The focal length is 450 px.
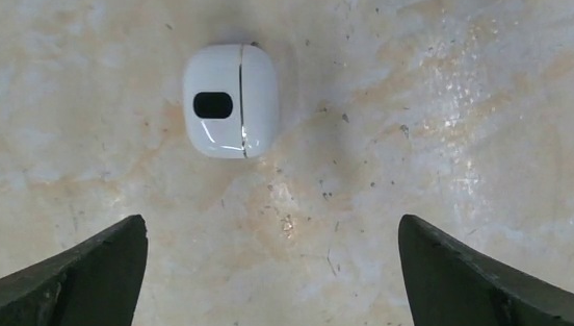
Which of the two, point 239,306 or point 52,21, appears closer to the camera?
point 52,21

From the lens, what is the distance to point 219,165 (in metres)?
0.237

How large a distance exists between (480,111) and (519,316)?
0.531ft

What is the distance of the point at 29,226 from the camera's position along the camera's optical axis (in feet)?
0.839

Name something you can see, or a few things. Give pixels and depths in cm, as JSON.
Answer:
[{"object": "white charging case", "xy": [230, 101], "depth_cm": 20.4}]

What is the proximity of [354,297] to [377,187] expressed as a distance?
63 millimetres

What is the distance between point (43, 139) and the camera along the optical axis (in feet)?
0.796

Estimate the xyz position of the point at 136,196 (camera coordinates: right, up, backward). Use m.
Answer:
(-0.082, -0.018, -0.245)

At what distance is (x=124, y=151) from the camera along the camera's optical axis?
0.240 meters

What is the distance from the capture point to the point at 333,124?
0.226m

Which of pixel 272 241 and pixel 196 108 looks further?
pixel 272 241

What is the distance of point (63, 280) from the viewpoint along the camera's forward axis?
0.090m

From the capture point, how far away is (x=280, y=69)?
222mm

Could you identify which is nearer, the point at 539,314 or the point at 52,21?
the point at 539,314

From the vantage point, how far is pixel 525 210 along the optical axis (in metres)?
0.227

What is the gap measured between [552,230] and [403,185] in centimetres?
7.9

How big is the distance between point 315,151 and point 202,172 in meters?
0.061

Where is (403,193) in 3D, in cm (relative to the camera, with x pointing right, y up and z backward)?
(6.0, -1.5, -23.1)
